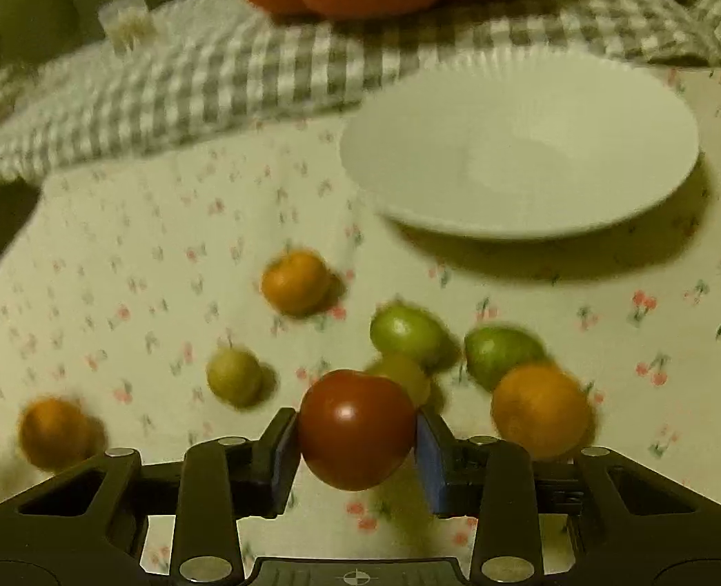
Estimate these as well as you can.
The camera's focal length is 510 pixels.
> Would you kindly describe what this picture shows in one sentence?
A gripper holds a shiny red tomato-like fruit above a cherry-patterned cloth, with small orange and green fruits scattered around and an empty white plate behind them.
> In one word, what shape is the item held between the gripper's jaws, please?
Round
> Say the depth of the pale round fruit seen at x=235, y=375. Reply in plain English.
That's 22.9 centimetres.
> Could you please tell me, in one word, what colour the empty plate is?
White
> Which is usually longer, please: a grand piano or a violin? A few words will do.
A grand piano
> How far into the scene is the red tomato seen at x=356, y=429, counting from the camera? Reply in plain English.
The red tomato seen at x=356, y=429 sits about 12.7 centimetres away.
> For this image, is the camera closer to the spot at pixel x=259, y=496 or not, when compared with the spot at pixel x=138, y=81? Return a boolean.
true
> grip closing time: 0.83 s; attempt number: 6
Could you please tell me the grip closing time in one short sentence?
The grip closing time is 0.83 s.
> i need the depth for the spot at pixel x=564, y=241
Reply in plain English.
Roughly 25.4 centimetres.
